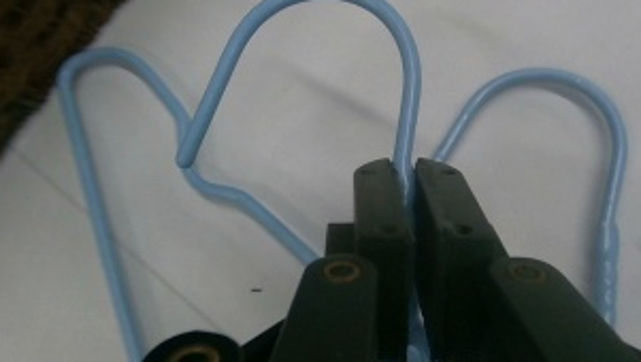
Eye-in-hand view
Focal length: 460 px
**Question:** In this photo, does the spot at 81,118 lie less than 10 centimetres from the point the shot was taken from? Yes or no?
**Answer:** No.

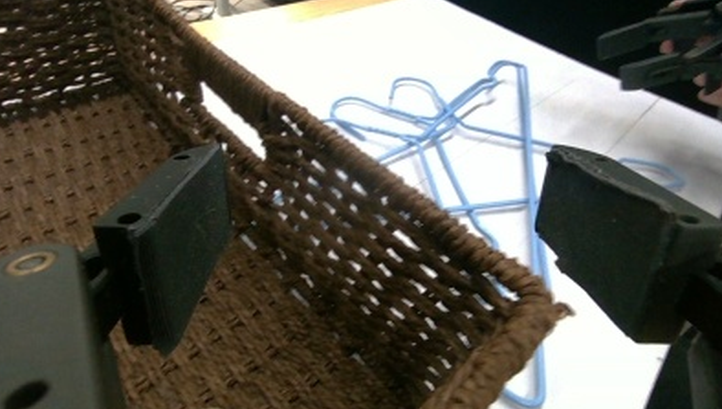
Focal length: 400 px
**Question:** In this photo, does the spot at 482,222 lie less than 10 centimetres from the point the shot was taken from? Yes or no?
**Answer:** No.

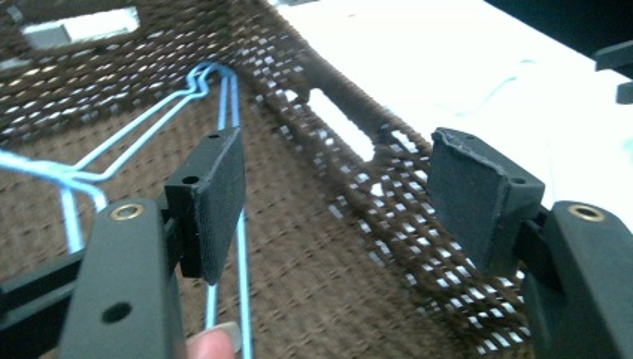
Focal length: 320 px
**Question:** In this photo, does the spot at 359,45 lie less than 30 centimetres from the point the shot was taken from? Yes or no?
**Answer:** No.

